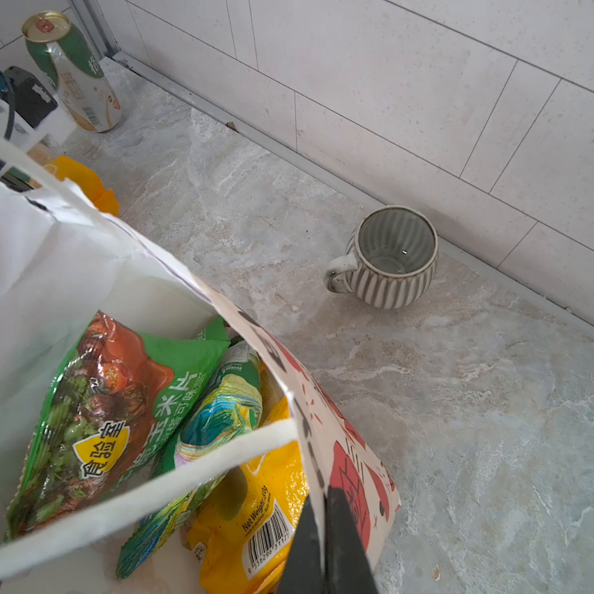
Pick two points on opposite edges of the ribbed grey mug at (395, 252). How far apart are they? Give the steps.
Actual size ≈ 10.8 cm
Edges: (360, 298), (423, 216)
Size in pixels = √((423 − 360)² + (298 − 216)²) = 103 px
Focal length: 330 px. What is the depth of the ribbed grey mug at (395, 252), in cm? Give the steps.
Distance = focal length × actual size / size in pixels = 330 × 10.8 / 103 = 34.6 cm
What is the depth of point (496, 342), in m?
0.39
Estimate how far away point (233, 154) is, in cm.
48.4
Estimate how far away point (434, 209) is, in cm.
44.0
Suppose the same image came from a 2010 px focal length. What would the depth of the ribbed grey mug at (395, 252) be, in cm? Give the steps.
Distance = focal length × actual size / size in pixels = 2010 × 10.8 / 103 = 210.8 cm
